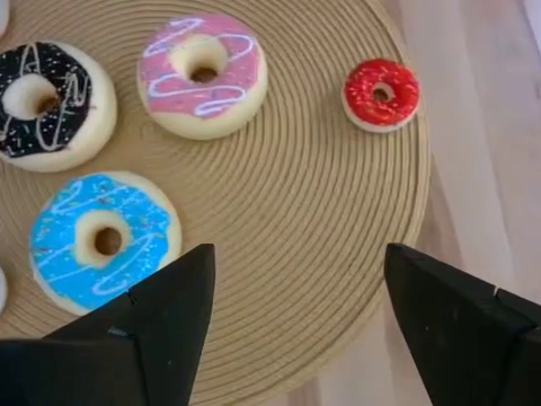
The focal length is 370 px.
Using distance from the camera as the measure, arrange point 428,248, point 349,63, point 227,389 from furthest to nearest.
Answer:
point 349,63, point 428,248, point 227,389

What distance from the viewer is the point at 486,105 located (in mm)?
248

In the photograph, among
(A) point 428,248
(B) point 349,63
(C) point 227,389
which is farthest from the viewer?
(B) point 349,63

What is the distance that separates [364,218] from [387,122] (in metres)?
0.06

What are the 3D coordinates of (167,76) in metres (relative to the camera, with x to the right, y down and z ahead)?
(-0.060, -0.074, 0.215)

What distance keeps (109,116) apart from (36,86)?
46 mm

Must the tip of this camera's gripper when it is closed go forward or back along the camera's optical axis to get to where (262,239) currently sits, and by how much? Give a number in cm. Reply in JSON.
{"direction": "forward", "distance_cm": 11.5}

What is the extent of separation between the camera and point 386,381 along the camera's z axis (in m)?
0.21

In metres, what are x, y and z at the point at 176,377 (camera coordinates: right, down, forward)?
(-0.020, 0.036, 0.076)

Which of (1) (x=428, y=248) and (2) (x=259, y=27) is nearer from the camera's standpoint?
(1) (x=428, y=248)

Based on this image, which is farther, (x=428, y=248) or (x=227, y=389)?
(x=428, y=248)

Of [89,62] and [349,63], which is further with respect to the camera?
[349,63]

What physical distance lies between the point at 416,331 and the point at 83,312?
16.5 centimetres

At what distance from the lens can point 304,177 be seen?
23.3 cm

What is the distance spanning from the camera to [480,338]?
2.79 inches

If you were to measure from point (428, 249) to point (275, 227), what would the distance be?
96 mm

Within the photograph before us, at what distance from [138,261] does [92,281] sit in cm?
2.5

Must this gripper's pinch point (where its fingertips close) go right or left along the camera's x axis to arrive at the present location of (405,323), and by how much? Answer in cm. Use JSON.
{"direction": "right", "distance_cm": 2.6}

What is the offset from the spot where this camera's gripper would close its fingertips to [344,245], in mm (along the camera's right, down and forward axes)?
(33, 8, 115)

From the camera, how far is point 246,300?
0.712 ft

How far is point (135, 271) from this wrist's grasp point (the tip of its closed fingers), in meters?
0.12

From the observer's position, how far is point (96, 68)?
221 millimetres

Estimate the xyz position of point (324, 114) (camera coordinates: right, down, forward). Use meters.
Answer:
(0.035, -0.058, 0.242)

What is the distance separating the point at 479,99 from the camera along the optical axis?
0.815 ft

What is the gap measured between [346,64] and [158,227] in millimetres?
164

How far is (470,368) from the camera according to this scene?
0.07m

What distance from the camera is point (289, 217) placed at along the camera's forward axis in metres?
0.23
